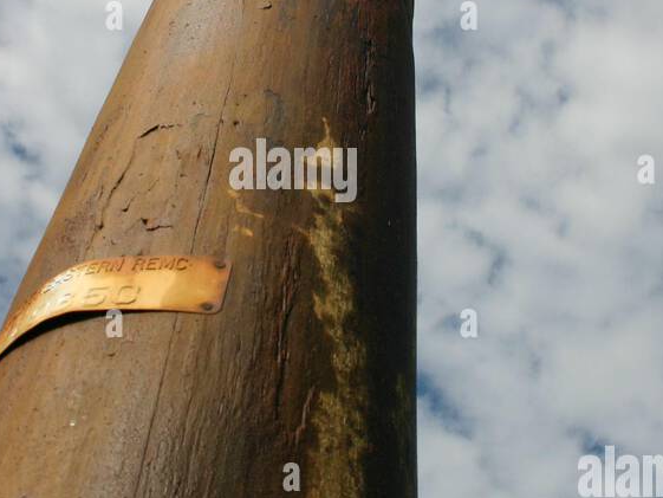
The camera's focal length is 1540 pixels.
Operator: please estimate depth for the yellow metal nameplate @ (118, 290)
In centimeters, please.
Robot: 98.2 cm.
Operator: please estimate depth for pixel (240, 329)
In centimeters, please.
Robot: 95.0 cm.
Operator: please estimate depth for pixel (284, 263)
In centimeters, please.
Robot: 100.7 cm.
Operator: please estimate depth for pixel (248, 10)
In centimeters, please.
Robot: 122.9 cm.
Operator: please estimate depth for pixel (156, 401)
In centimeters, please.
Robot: 90.4 cm.
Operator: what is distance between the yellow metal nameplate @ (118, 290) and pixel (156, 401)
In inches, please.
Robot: 4.1 in.
